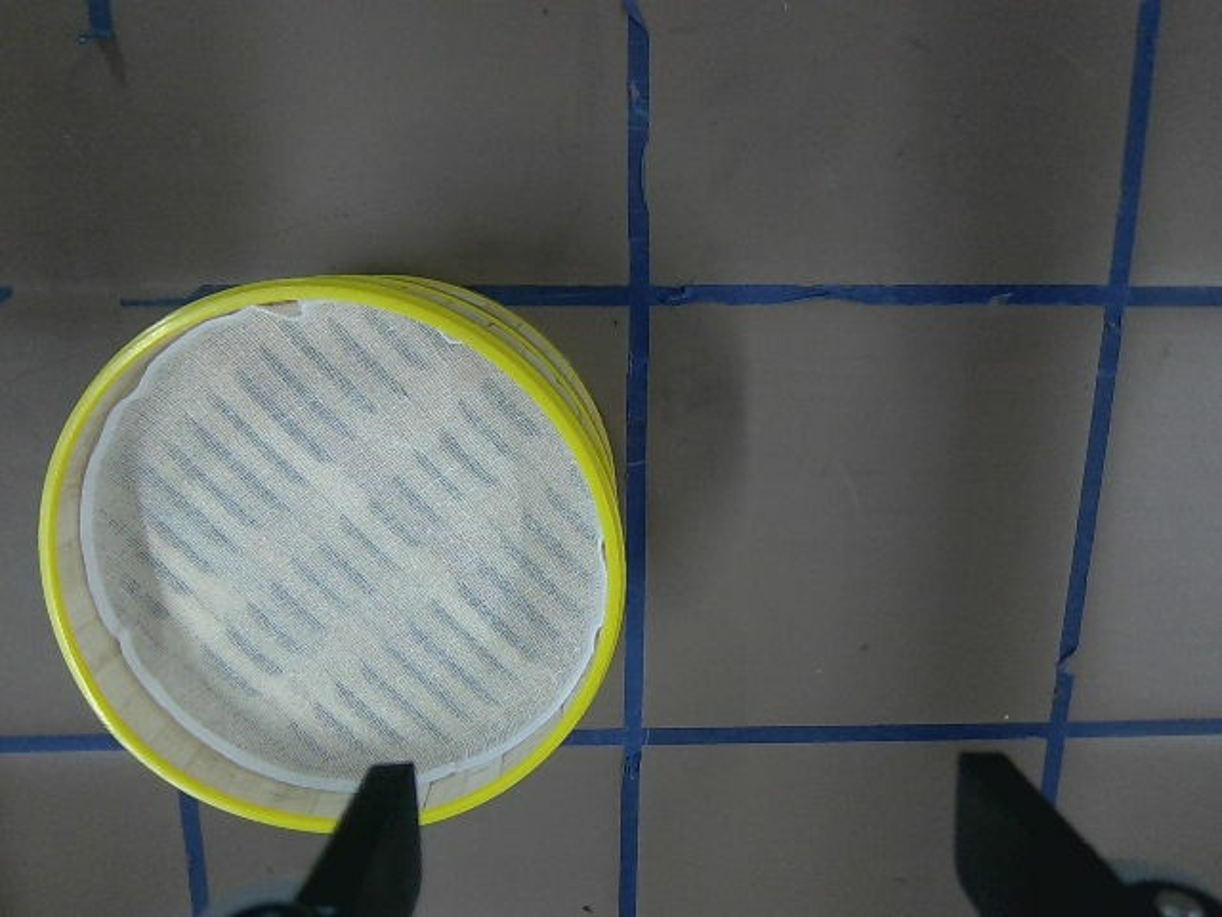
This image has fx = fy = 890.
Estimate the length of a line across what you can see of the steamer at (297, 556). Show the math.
Real size ≈ 21.7 cm
Endpoints: (42, 577), (620, 530)
Apparent size = √((620 - 42)² + (577 - 530)²) = 580 px
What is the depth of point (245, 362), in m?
0.34
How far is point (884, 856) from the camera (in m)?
0.51
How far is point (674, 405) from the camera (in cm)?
44.3
